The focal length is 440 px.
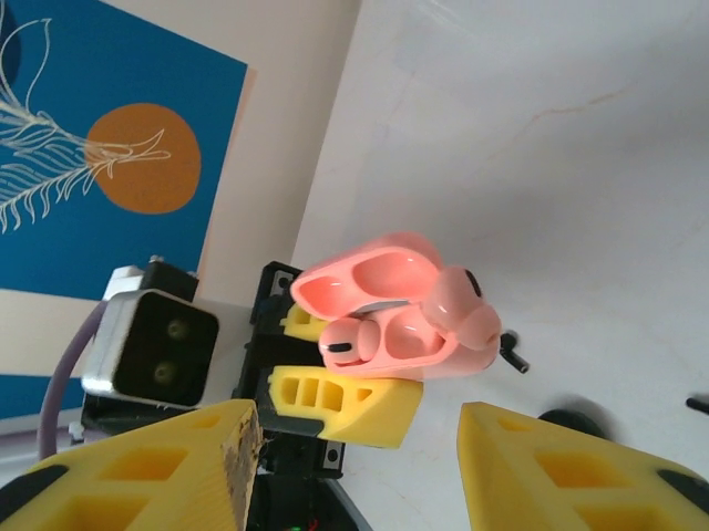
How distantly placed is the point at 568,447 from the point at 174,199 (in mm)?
686

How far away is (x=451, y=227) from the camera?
410 mm

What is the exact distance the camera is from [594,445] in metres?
0.070

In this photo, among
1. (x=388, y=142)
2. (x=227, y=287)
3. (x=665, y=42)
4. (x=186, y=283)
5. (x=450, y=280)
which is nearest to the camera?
(x=450, y=280)

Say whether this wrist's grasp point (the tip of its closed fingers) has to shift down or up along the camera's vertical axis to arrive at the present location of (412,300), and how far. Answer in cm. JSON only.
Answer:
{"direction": "up", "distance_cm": 2.3}

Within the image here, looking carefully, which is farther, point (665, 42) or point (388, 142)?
point (388, 142)

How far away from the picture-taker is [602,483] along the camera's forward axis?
0.065 m

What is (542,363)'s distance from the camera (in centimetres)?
30.7

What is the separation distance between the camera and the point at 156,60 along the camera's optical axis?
2.027 ft

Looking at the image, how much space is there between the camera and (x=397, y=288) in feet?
0.431

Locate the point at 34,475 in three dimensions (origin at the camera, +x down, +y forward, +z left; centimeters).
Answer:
(3.0, 6.1, 4.5)

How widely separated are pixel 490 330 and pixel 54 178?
2.174ft

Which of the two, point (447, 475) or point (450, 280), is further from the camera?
point (447, 475)

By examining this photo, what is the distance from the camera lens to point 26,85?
55.4 centimetres

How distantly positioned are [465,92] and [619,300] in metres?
0.257

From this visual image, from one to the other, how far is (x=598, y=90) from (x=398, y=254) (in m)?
0.279

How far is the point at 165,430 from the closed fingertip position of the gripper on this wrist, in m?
0.039

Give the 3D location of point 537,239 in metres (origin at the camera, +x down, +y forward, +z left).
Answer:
(-0.020, 0.329, -0.141)

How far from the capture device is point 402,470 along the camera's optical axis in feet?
1.322

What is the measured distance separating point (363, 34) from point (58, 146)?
458 millimetres

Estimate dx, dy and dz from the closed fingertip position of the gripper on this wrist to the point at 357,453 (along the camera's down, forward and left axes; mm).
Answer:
(168, 373, -4)

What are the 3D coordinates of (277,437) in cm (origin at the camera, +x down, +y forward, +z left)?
(7.9, 19.9, 3.4)

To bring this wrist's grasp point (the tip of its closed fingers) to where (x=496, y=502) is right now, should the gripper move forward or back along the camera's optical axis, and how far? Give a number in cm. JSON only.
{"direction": "back", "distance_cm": 2.3}

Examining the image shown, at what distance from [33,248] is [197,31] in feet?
1.269

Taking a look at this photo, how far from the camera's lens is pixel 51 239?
0.600 m

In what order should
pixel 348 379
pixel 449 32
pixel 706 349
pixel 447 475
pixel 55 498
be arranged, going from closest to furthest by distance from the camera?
1. pixel 55 498
2. pixel 348 379
3. pixel 706 349
4. pixel 447 475
5. pixel 449 32

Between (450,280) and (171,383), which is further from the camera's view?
(171,383)
